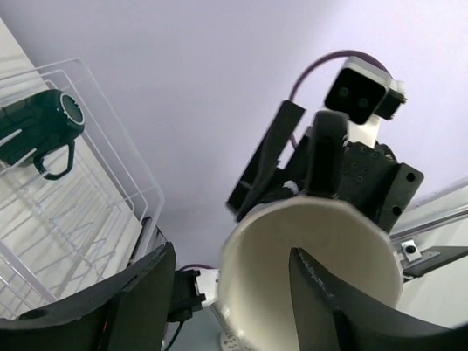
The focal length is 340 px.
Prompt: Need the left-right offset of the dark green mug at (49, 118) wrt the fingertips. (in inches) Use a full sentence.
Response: Seen from the wrist camera, the dark green mug at (49, 118) is offset from the fingertips by 10.1 in left.

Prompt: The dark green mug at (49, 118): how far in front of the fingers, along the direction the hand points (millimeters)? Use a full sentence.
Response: The dark green mug at (49, 118) lies ahead of the gripper tips, along the gripper axis, by 297 mm.

